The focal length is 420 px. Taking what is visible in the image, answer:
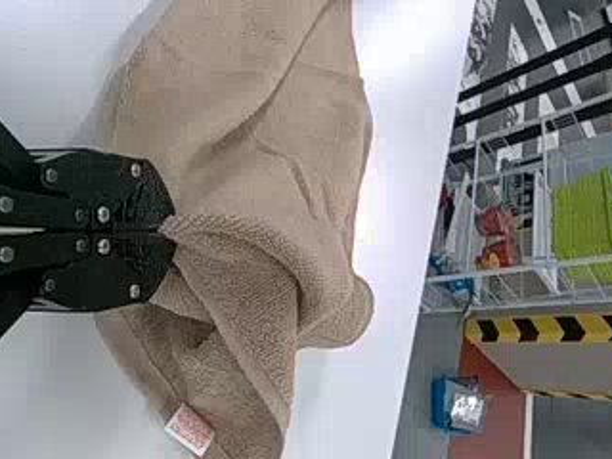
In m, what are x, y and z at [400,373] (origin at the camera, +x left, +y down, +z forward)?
(-0.095, 0.145, 0.415)

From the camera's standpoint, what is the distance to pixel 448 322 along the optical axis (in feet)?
6.777

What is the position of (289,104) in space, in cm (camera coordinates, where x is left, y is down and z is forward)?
(1.4, -11.2, 37.1)

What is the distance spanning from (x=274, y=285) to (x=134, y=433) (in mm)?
122

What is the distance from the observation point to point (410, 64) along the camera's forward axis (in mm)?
566

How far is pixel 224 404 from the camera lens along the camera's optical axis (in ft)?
0.850

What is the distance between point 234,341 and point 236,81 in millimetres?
204

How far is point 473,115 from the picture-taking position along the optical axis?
7.880ft

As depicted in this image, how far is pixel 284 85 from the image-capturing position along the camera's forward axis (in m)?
0.371

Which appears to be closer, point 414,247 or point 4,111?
point 4,111

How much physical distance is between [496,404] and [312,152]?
2392 mm

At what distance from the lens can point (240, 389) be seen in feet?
0.838

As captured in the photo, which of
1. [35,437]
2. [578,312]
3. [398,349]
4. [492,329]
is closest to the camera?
[35,437]

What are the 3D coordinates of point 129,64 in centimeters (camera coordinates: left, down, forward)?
(11.8, -11.0, 27.7)

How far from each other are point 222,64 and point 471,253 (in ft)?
4.686

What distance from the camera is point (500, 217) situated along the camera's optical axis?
5.086 feet

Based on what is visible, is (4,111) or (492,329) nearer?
(4,111)

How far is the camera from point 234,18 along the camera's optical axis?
1.117ft

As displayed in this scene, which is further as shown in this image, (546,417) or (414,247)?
(546,417)

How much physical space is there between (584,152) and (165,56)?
6.368 ft

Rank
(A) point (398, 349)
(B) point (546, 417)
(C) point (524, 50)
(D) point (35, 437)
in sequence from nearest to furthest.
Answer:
1. (D) point (35, 437)
2. (A) point (398, 349)
3. (B) point (546, 417)
4. (C) point (524, 50)

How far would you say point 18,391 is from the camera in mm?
209

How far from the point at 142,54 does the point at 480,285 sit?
1.482 metres
